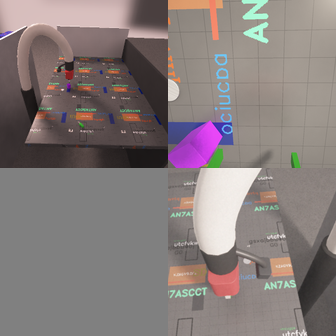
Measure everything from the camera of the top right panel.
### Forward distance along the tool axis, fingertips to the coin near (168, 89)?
0.7in

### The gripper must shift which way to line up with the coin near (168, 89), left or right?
left

